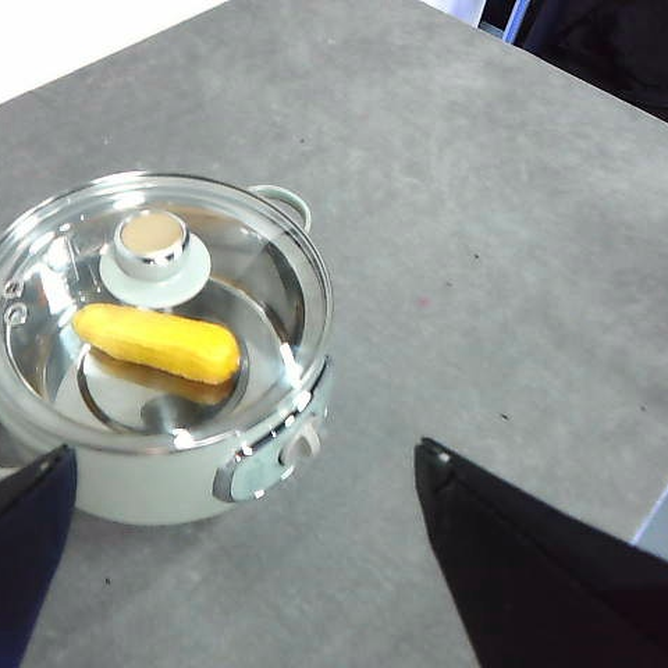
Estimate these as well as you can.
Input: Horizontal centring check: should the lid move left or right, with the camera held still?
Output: right
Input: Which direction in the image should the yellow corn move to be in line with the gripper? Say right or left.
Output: right
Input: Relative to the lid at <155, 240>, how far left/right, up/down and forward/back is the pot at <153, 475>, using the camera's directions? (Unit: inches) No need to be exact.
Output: left by 0; down by 6; back by 0
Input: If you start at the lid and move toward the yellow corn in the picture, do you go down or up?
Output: down
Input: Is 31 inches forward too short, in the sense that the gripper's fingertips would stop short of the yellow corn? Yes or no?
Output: no
